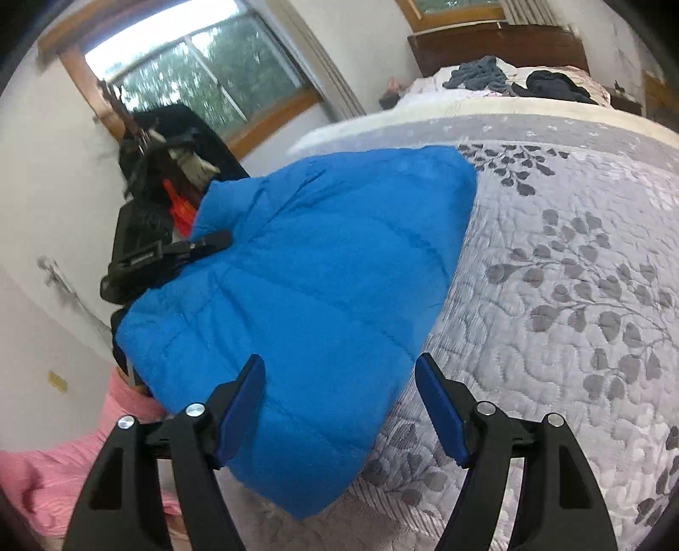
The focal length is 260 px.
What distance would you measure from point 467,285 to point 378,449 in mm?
165

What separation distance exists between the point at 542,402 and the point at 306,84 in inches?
95.31

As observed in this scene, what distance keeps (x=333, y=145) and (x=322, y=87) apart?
1539 mm

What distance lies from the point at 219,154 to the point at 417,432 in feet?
4.629

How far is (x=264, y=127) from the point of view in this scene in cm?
153.8

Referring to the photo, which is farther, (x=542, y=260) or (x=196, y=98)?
(x=196, y=98)

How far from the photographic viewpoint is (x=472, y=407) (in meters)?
0.074

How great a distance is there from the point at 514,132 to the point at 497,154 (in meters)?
0.097

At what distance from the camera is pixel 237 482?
20.3cm

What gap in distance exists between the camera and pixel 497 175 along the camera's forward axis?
28.9cm

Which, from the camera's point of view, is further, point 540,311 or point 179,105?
point 179,105

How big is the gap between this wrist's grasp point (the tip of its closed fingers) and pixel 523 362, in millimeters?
144

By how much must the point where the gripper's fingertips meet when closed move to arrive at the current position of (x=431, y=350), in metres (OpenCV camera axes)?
(0.076, 0.015, 0.078)

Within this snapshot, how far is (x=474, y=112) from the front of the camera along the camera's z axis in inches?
17.16

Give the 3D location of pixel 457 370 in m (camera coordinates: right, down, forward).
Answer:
(0.093, 0.064, 0.186)

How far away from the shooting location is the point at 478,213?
268mm

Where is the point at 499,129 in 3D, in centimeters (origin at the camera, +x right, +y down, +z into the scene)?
(30.1, -30.3, 35.4)

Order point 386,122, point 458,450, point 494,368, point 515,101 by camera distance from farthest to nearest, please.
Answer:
point 386,122 → point 515,101 → point 494,368 → point 458,450

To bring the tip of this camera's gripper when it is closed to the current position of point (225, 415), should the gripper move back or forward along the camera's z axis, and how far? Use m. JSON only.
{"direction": "back", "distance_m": 0.055}

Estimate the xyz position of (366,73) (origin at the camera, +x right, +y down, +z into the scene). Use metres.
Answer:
(0.272, -2.204, 1.971)

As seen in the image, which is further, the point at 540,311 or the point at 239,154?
the point at 239,154

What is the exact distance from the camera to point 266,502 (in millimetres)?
179

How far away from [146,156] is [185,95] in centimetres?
76.6

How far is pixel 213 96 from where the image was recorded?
1280mm

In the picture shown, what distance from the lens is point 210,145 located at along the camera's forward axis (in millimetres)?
1060

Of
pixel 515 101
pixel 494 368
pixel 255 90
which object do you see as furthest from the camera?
pixel 255 90

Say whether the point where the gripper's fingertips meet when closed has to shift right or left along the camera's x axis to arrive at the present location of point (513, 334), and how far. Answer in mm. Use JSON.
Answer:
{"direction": "right", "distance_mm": 139}
